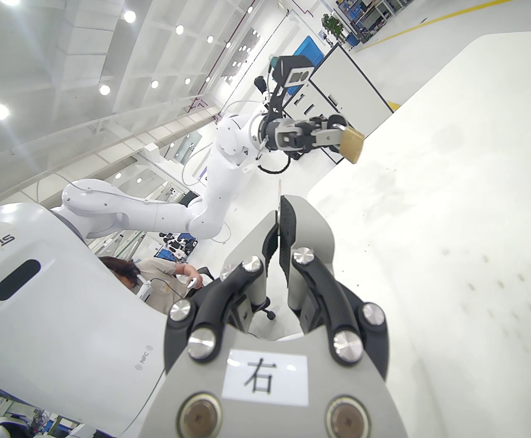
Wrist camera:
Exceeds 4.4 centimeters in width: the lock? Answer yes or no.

No.

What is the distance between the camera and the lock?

26.6 centimeters.

